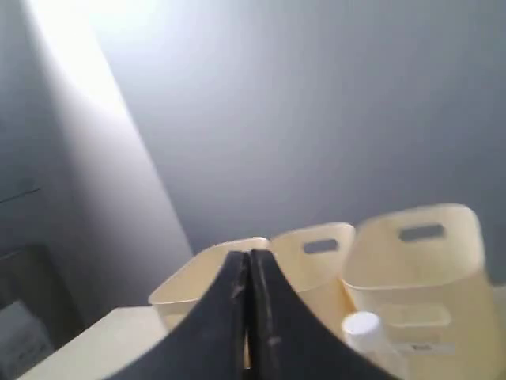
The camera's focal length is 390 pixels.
If the end effector travels 10 cm straight along where it's pointed, does it stop short of the bottle?
yes
Is it a move to the right to line the TCP up with the bottle?
yes
Identify whether the end effector should move up or down in the wrist image to point at the bottle.
down
